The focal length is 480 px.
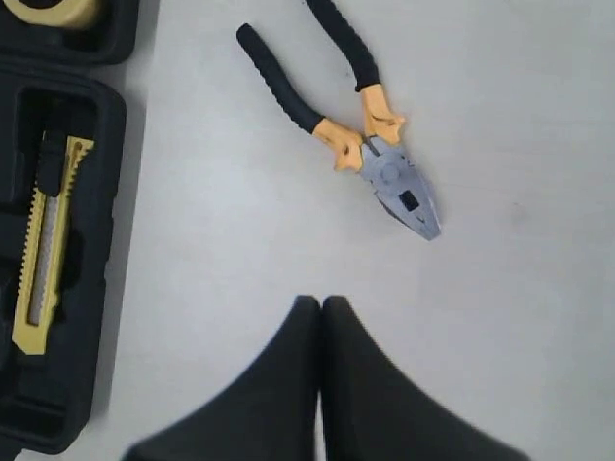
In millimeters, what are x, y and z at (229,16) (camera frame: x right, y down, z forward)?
(-43, -118, 262)

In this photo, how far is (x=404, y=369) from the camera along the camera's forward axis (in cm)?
28.4

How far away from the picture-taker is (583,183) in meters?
0.26

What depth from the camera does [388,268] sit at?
0.28 metres

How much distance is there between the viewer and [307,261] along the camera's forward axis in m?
0.28

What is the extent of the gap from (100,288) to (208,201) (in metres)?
0.08

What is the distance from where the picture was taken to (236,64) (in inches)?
10.47

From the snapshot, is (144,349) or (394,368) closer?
(394,368)

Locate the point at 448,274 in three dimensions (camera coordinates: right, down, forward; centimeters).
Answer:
(7.9, 2.5, 27.3)

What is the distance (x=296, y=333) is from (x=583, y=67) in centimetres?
23.5

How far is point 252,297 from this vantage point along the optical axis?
282 millimetres

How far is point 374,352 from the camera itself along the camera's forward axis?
0.09m

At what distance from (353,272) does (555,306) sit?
0.11 metres

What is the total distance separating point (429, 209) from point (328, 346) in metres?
0.17

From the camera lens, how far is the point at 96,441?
0.32 metres

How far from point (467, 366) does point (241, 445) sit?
24.9 centimetres

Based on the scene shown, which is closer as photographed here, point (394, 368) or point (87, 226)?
point (394, 368)

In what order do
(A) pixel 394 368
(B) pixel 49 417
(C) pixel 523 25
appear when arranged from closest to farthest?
(A) pixel 394 368
(C) pixel 523 25
(B) pixel 49 417

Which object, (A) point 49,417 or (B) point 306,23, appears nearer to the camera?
(B) point 306,23

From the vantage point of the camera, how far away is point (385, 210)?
25.6 cm

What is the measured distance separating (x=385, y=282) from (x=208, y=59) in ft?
0.53

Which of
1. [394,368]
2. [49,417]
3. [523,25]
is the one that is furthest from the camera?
[49,417]

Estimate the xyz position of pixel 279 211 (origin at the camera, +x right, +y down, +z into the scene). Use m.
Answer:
(-0.016, -0.011, 0.277)
